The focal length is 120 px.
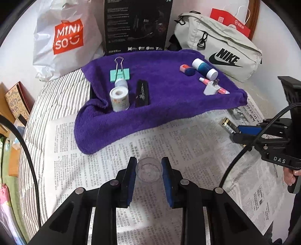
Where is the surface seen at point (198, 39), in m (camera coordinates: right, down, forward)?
(0.162, -0.299, 0.265)

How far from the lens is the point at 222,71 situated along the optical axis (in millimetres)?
327

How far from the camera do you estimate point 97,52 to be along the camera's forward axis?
27.7 cm

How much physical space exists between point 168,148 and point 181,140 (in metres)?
0.03

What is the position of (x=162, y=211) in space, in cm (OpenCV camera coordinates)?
(1.6, 9.4, 11.2)

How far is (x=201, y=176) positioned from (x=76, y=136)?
17.6 centimetres

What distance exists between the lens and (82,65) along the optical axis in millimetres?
267

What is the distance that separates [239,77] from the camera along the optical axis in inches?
12.30

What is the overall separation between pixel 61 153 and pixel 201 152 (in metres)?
0.21

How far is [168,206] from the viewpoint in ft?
0.38

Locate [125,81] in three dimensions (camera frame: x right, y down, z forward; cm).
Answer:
(-4.3, -9.0, 19.6)

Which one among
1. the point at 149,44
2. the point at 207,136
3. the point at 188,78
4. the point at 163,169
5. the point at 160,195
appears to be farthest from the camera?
the point at 149,44

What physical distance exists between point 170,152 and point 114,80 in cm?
18.3

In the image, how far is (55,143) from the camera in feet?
0.47

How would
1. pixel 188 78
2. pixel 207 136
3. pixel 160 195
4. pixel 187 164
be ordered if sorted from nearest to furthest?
pixel 160 195 < pixel 187 164 < pixel 207 136 < pixel 188 78

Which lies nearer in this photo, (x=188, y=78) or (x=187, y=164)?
(x=187, y=164)

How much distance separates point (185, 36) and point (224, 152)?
39.8 centimetres

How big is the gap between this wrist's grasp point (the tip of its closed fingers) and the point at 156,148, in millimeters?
33

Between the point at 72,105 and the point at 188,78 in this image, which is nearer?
the point at 72,105

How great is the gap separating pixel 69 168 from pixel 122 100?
0.13 metres

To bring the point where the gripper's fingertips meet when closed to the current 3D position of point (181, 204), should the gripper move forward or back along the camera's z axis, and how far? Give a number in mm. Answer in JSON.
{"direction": "back", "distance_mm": 68}

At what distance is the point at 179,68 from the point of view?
28.1 centimetres

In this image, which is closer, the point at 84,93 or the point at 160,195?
the point at 160,195

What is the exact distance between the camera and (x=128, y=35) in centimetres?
27.1

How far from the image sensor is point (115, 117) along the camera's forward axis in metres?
0.14

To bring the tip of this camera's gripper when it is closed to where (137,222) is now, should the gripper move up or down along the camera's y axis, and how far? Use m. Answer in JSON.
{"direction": "down", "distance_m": 0.071}

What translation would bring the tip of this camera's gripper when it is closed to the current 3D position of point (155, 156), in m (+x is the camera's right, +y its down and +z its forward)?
(0.009, -0.001, 0.022)
